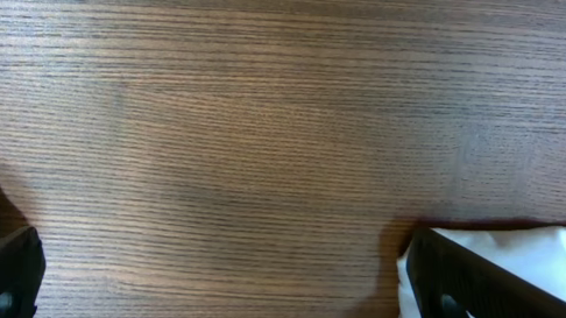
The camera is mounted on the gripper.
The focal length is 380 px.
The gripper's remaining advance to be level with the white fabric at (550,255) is seventy-one millimetres.
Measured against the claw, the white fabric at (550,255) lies right.
